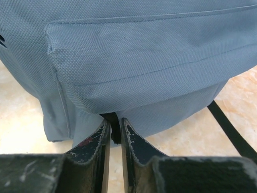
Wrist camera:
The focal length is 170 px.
Q: What's the depth to pixel x=59, y=56? [inches] Number only.
A: 3.8
Q: Under 23 inches from the camera, the black strap located at x=236, y=138?
A: Yes.
Q: How far back from the lens is the bag located at x=131, y=60? [inches] Number only.
A: 4.9
Q: Looking at this photo, would you say pixel x=99, y=31 is nearer to the camera than pixel x=55, y=97?
A: Yes.
Q: How far does the camera sit from pixel x=231, y=147? [inches] Number only.
A: 13.5
